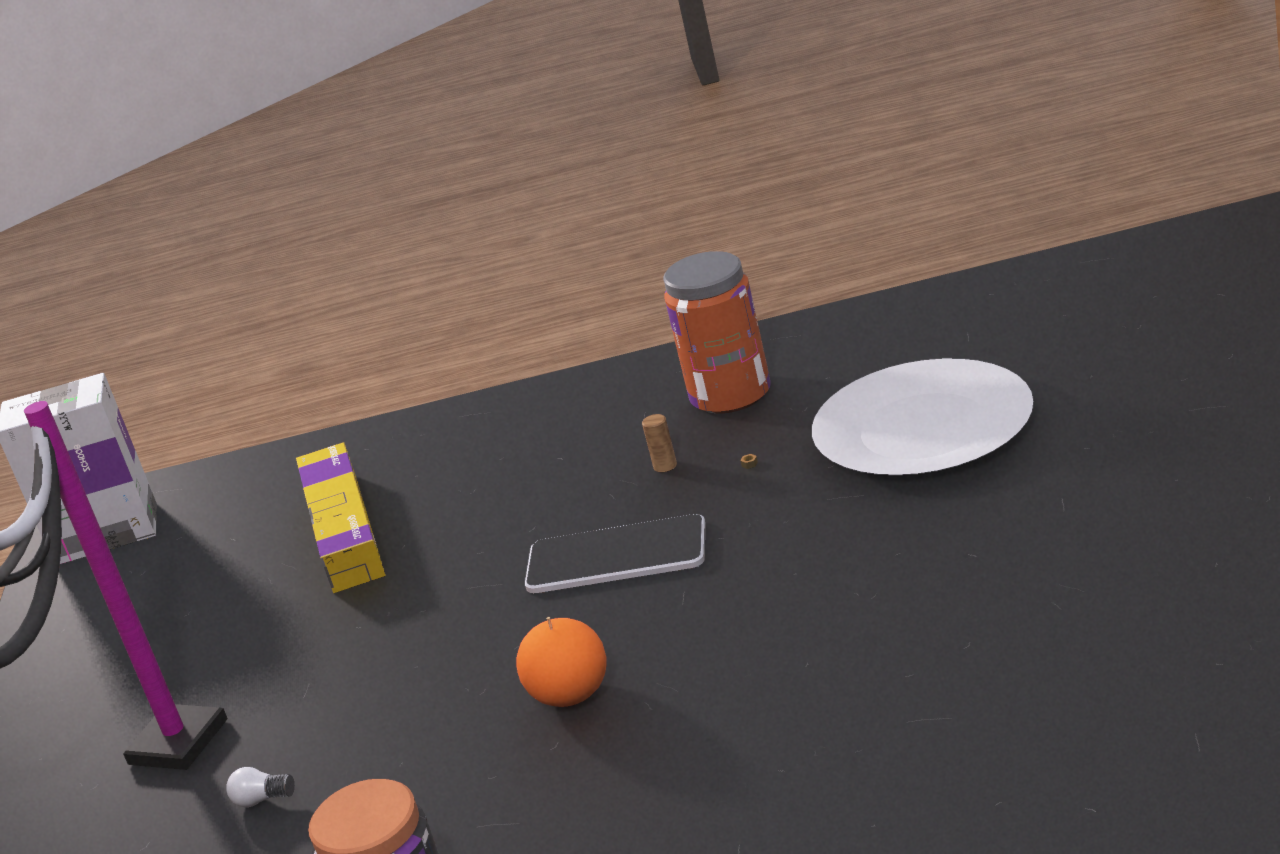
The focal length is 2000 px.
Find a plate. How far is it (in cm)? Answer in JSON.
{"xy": [922, 416], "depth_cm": 176.3}
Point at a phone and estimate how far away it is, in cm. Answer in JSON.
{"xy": [616, 553], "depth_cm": 167.3}
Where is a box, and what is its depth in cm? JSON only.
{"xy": [92, 458], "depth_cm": 184.8}
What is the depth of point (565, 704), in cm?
149.9
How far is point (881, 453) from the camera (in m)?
1.725
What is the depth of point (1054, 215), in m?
3.582
